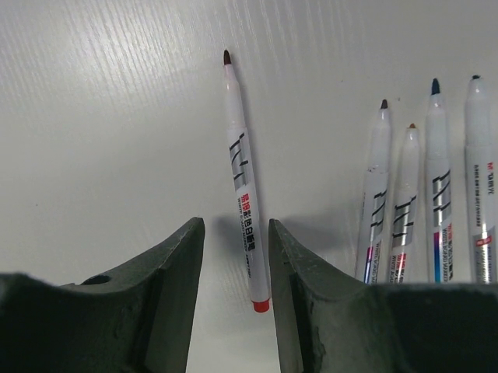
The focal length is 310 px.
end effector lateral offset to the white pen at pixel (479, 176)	10.7 cm right.
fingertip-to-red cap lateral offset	0.7 cm right.
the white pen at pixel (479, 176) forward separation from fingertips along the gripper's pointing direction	1.5 cm.
